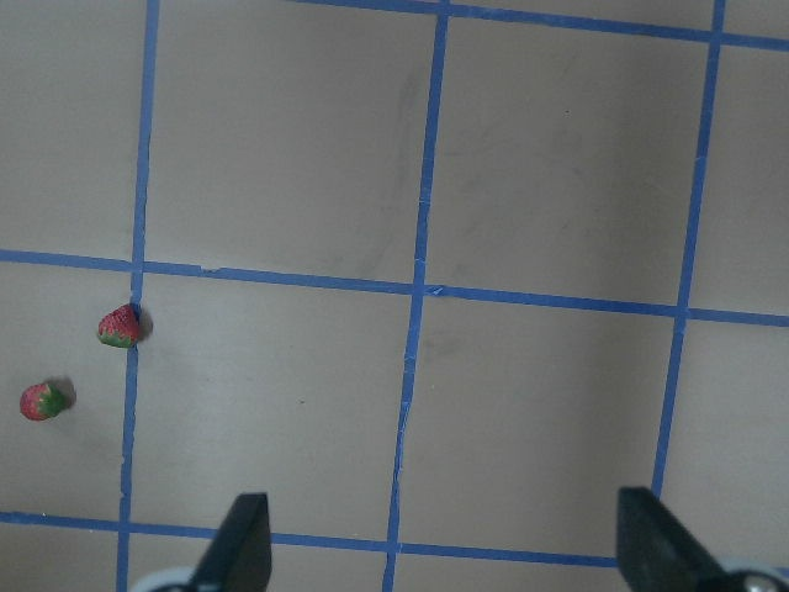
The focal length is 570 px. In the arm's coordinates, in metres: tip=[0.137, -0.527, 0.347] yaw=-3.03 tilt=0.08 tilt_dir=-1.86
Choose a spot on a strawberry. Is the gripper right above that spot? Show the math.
Strawberry: at (118, 327)
Where the gripper would land: (402, 351)
Offset right in the image ≈ -0.233 m
Offset up in the image ≈ 0.029 m
Image right, in the arm's axes = (cos(yaw), sin(yaw)) = (cos(-3.03), sin(-3.03)) = (-0.994, -0.111)
Image up, in the arm's axes = (-sin(yaw), cos(yaw)) = (0.111, -0.994)
Move = offset right × image right + offset up × image up = -0.233 × (-0.994, -0.111) + 0.029 × (0.111, -0.994) = (0.235, -0.003) m
Target = tip + move = (0.137, -0.527) + (0.235, -0.003) = (0.372, -0.530) m
Distance to move = √(0.235² + (-0.003)²) = 0.235 m
Lined up (within 0.02 m)? 0.235 ≥ 0.02, so no
